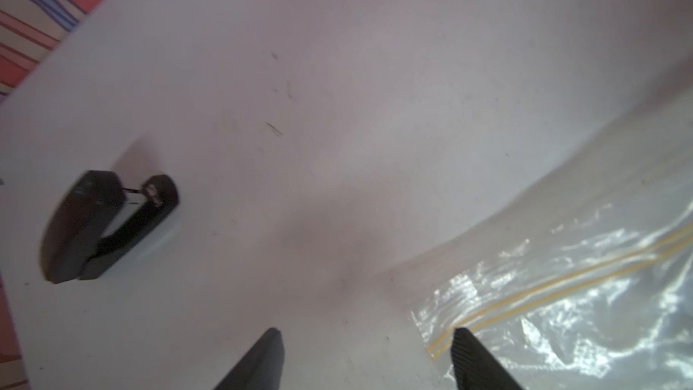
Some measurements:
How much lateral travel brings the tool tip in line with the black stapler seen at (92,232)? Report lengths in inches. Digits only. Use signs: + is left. 7.2
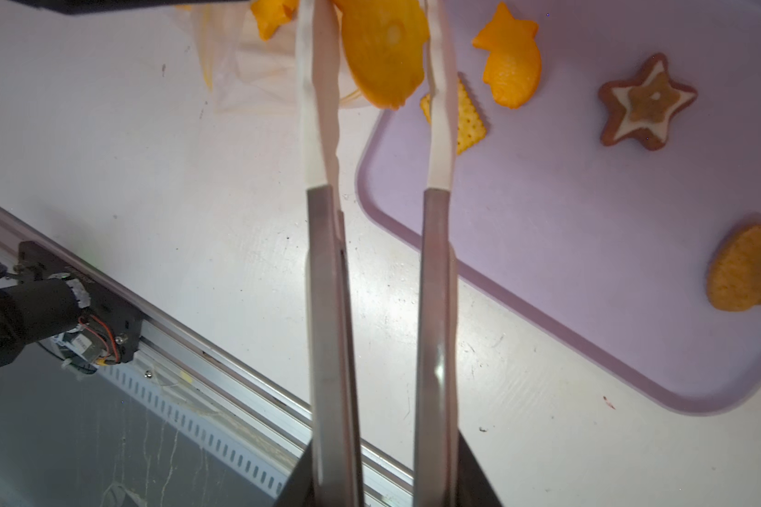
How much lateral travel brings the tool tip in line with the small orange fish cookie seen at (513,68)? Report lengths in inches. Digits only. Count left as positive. -3.2
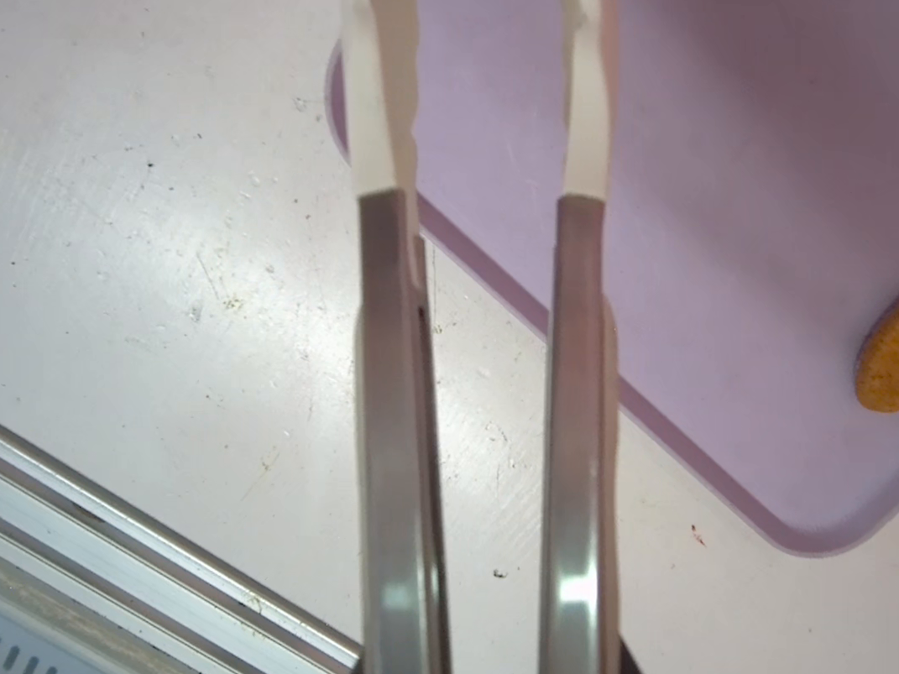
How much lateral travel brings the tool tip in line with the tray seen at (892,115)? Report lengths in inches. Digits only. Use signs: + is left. -6.3
